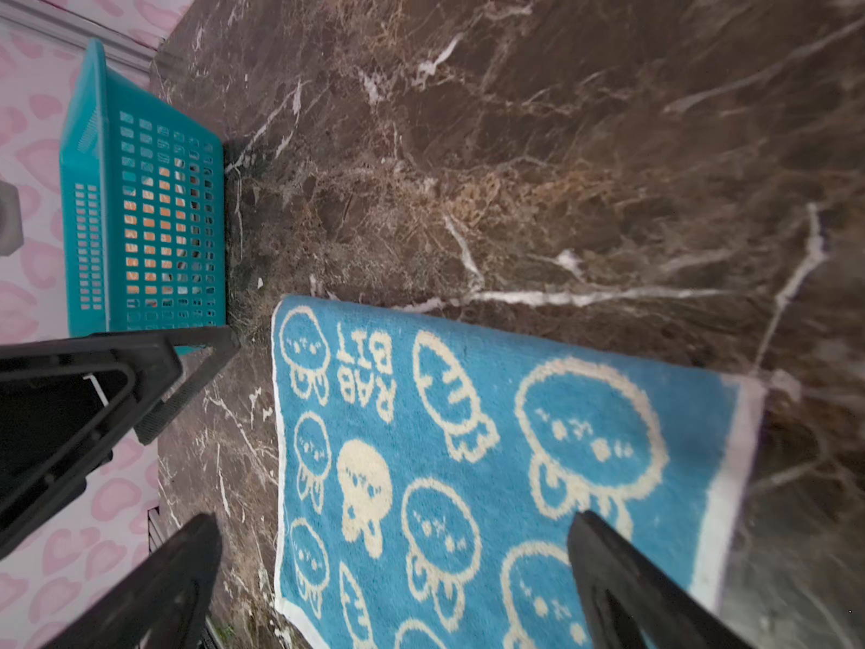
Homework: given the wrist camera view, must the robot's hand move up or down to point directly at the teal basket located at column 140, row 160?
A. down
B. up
B. up

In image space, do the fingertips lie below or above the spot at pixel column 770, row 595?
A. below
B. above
B. above

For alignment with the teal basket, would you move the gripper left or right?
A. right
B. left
B. left

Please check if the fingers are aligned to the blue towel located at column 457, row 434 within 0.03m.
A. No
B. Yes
A. No

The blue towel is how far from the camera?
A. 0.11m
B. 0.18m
B. 0.18m

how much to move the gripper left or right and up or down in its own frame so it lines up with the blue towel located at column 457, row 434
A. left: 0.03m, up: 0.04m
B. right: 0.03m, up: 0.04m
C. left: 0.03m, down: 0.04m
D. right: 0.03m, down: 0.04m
D. right: 0.03m, down: 0.04m

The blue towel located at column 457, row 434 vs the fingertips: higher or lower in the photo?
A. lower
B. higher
B. higher

